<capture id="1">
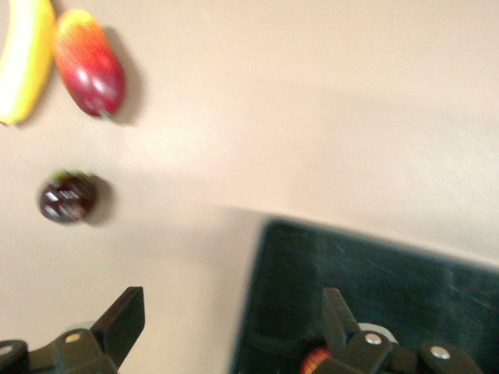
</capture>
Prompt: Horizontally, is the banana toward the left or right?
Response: Left

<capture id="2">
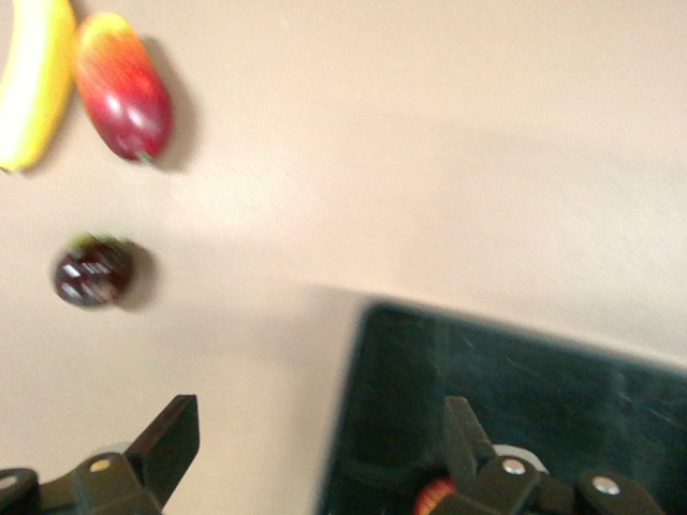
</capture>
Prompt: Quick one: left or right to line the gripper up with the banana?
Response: Left

